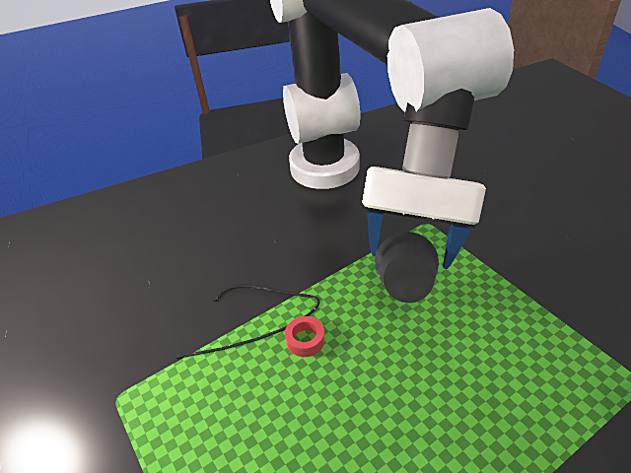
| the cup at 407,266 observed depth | 56.8 centimetres |
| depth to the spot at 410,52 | 52.8 centimetres |
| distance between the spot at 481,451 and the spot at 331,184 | 48.7 centimetres |
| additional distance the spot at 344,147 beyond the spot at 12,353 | 24.0 centimetres |
